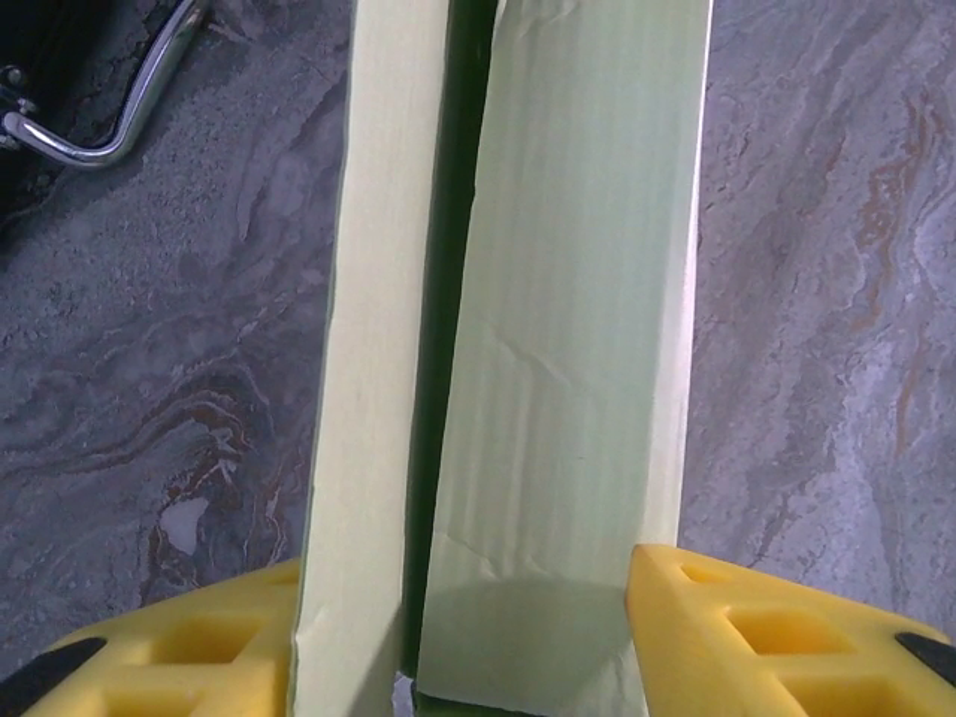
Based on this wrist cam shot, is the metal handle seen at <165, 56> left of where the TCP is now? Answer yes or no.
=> Yes
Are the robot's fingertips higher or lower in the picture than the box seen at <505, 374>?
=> In the picture, the robot's fingertips appear lower than the box seen at <505, 374>.
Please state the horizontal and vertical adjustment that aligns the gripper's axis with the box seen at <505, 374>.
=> The gripper should go 0.002 m right and 0.029 m up.
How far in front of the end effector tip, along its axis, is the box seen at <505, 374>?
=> Estimated 0.016 m.
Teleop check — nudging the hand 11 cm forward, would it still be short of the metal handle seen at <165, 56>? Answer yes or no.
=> Yes
